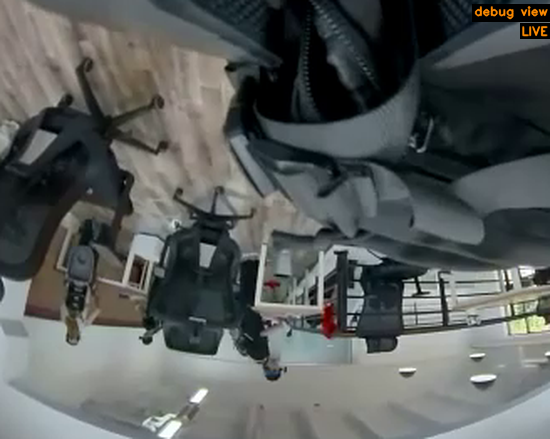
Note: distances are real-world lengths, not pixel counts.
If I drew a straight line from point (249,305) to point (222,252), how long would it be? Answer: I get 1.64m.
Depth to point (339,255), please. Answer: That's 2.84m.
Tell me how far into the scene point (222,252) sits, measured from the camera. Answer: I'd estimate 1.82m.
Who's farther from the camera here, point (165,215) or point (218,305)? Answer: Point (165,215) is further.
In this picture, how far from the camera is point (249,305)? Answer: Close to 3.22m.
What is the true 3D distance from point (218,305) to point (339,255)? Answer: Best guess: 1.64m.
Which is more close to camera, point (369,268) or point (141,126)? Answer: The closer one is point (141,126).
